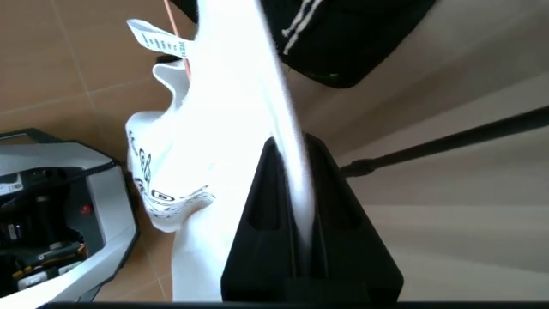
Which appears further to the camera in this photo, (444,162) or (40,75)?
(40,75)

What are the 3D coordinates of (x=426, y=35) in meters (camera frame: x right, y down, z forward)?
(0.356, -0.279, 0.631)

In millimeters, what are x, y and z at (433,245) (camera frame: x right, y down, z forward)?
(490, 272, 834)

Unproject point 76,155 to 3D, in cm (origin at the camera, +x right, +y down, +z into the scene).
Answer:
(-66.2, -0.2, 92.7)

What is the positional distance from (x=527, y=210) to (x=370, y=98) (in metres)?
0.47

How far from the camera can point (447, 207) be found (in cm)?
74.7

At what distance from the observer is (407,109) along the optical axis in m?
0.75

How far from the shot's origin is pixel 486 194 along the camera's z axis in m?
0.63

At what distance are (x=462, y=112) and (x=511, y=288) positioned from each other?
1.476 ft

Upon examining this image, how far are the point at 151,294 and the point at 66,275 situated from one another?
1.171ft

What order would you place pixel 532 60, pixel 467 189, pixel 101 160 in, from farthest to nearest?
pixel 101 160 > pixel 467 189 > pixel 532 60

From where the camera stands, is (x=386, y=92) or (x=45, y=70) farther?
(x=45, y=70)

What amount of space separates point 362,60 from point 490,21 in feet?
1.10

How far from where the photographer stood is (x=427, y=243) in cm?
85.5

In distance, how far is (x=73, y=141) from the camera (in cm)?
95.0

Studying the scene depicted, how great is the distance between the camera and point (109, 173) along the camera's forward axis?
892mm

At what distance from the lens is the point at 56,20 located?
1156 mm

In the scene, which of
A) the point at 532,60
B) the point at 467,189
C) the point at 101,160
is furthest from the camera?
the point at 101,160

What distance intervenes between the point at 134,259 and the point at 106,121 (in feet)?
1.86

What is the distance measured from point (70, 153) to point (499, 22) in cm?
120.0

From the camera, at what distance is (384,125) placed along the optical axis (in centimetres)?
85.0

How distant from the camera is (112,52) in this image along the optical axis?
1.19 m

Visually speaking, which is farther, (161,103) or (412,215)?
(161,103)
